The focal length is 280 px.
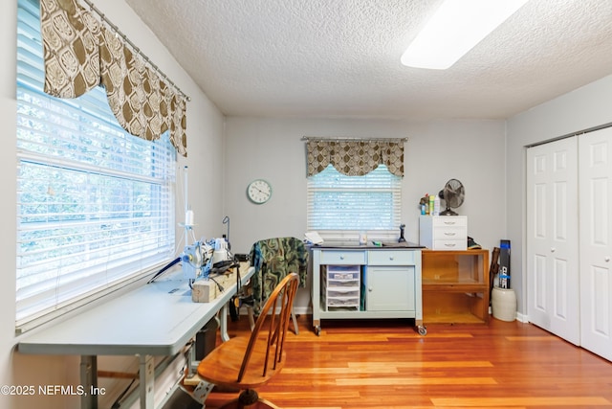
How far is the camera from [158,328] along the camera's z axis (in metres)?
1.10

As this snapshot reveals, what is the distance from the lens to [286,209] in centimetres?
344

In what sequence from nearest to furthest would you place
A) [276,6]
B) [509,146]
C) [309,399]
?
[276,6] < [309,399] < [509,146]

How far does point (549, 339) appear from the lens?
2.76 m

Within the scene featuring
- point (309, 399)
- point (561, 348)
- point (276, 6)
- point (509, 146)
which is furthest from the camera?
point (509, 146)

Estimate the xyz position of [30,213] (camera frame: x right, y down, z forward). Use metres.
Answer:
(-1.02, 0.03, 1.04)

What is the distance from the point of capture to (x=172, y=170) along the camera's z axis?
2109mm

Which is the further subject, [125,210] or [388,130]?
[388,130]

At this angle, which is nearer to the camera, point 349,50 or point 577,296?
point 349,50

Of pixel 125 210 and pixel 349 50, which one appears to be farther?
pixel 349 50

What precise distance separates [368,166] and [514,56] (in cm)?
165

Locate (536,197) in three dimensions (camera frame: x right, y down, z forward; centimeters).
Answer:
(251, -7, 307)

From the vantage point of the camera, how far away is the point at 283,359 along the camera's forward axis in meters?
1.55

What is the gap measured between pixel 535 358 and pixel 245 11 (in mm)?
3416

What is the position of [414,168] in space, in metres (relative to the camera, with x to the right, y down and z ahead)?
(1.35, -0.45, 3.50)

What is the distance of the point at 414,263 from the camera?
2.96 meters

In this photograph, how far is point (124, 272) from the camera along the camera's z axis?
1576 millimetres

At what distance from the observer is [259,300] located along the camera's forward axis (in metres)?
2.73

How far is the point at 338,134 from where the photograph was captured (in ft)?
11.3

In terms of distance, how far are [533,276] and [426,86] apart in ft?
7.84

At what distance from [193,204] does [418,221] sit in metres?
2.59

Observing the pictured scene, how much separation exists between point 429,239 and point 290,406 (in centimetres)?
223

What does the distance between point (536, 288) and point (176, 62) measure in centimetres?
410
